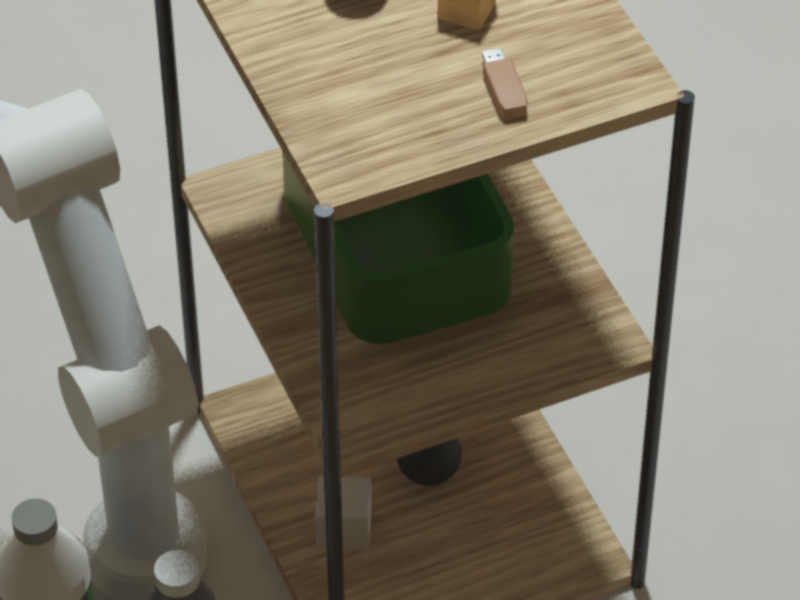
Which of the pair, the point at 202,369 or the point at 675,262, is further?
the point at 202,369

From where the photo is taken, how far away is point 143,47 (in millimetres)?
2491

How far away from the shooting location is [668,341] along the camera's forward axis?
1.904 metres

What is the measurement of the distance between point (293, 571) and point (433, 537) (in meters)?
0.107

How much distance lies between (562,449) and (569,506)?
0.178 feet

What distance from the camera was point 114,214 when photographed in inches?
92.88

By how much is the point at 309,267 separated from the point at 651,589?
14.30 inches

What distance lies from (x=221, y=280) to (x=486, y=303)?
425mm

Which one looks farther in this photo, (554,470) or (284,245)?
(554,470)

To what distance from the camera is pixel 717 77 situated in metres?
2.465

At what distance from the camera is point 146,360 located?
195.6cm

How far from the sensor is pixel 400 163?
67.10 inches

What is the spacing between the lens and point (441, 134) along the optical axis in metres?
1.720

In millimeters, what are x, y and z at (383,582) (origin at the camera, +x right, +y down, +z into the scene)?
(-12, 205, 2096)

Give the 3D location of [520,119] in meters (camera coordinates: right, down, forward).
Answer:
(0.072, -0.108, 1.729)

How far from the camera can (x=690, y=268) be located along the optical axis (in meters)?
2.318

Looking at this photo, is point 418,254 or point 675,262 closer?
point 675,262
